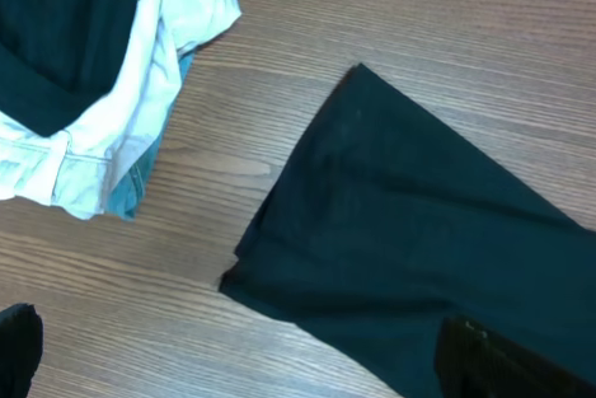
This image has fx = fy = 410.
Q: Which way, and how far, should the hand shift sideways to be centered on the black garment at <402, 238>? Roughly is fine.
A: Approximately 0.15 metres right.
Q: Estimate the camera's range to the black garment at <402, 238>. Roughly is fine.
A: Somewhere near 0.39 metres.
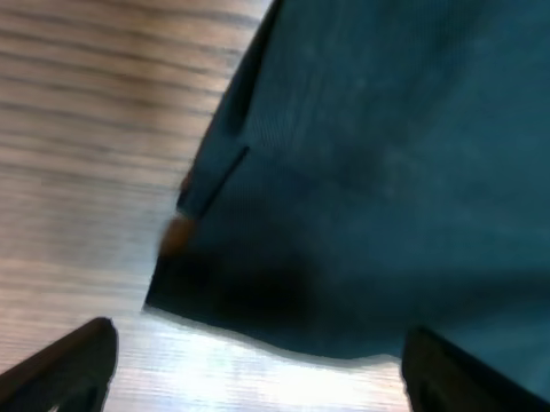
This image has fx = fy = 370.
Q: Which way, and how far, should the hand shift sideways to be centered on the black garment at <405, 198>? Roughly is fine.
A: Approximately 0.05 metres right.
Q: Estimate the camera's range to the black garment at <405, 198>. Roughly is fine.
A: Somewhere near 0.14 metres.
